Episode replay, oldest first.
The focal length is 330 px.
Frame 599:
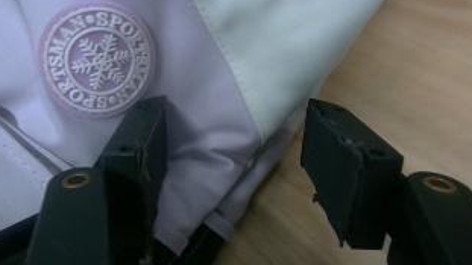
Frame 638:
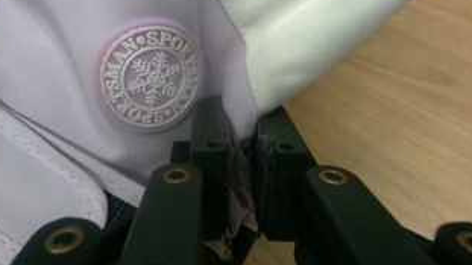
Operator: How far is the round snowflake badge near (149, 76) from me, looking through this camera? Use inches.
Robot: About 3.4 inches.
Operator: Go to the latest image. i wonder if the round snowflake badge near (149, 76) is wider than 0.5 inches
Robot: Yes
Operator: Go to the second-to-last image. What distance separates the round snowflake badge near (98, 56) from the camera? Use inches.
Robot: I'd say 3.4 inches.
